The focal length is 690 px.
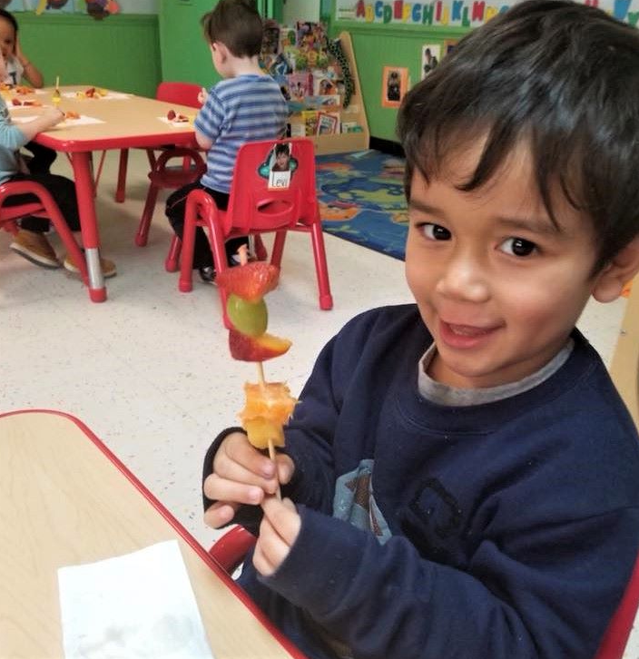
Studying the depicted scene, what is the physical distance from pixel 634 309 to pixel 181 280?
201cm

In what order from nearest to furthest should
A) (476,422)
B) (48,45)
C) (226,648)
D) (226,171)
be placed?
1. (226,648)
2. (476,422)
3. (226,171)
4. (48,45)

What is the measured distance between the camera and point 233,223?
257cm

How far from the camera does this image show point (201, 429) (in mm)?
2052

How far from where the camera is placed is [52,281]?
10.1ft

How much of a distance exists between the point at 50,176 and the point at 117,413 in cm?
137

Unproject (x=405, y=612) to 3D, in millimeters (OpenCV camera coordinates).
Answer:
(77, 255, 618)

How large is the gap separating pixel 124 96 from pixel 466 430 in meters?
3.49

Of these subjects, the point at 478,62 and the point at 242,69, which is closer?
the point at 478,62

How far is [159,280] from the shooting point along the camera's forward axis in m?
3.12

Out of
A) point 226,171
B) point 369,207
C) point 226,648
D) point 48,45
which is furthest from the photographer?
point 48,45

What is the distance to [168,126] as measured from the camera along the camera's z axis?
2884 mm

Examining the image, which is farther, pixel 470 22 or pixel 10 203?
pixel 470 22

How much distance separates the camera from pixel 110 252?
345 cm

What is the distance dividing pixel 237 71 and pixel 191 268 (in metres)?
0.83

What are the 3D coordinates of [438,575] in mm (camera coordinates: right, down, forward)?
(112, 231, 642)

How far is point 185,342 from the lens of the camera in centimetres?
255

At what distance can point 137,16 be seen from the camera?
5.90m

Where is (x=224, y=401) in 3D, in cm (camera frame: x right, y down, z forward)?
(-30, 23, 219)

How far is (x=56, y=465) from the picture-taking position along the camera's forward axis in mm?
805

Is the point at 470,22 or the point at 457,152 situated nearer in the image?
the point at 457,152

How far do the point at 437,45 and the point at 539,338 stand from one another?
194 inches

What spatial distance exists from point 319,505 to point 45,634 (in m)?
0.37
